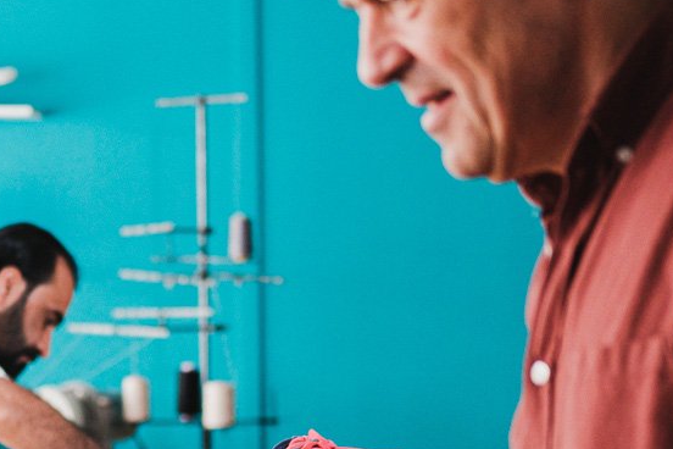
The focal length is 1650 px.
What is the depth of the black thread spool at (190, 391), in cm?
595.7
